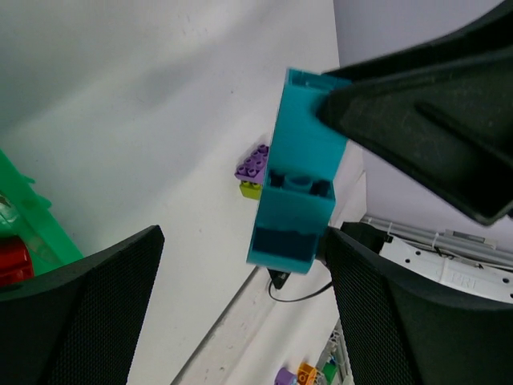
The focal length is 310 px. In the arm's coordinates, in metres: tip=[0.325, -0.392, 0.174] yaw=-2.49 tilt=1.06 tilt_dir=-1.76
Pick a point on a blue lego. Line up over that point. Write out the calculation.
Blue lego: pixel (296, 206)
Spot straight below the gripper: (243, 231)
Gap right in the picture ≈ 0.007 m
Gap up in the picture ≈ 0.016 m
Picture right, in the arm's axes = (cos(yaw), sin(yaw)) = (cos(-2.49), sin(-2.49)) = (-0.795, -0.606)
Picture up, in the arm's axes = (-sin(yaw), cos(yaw)) = (0.606, -0.795)
Move = gap right × picture right + gap up × picture up = 0.007 × (-0.795, -0.606) + 0.016 × (0.606, -0.795) = (0.004, -0.017) m
Target = tip + move = (0.325, -0.392) + (0.004, -0.017) = (0.329, -0.409) m
Distance to move = √(0.004² + (-0.017)²) = 0.017 m
Already lined up (within 0.02 m)? 0.017 < 0.02, so yes
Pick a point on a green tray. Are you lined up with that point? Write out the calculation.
Green tray: pixel (26, 216)
Spot straight below the gripper: (243, 231)
Gap right in the picture ≈ -0.061 m
Gap up in the picture ≈ 0.005 m
Picture right, in the arm's axes = (cos(yaw), sin(yaw)) = (cos(-2.49), sin(-2.49)) = (-0.795, -0.606)
Picture up, in the arm's axes = (-sin(yaw), cos(yaw)) = (0.606, -0.795)
Move = gap right × picture right + gap up × picture up = -0.061 × (-0.795, -0.606) + 0.005 × (0.606, -0.795) = (0.052, 0.033) m
Target = tip + move = (0.325, -0.392) + (0.052, 0.033) = (0.377, -0.359) m
Distance to move = √(0.052² + 0.033²) = 0.062 m
Lined up (within 0.02 m)? 0.062 ≥ 0.02, so no
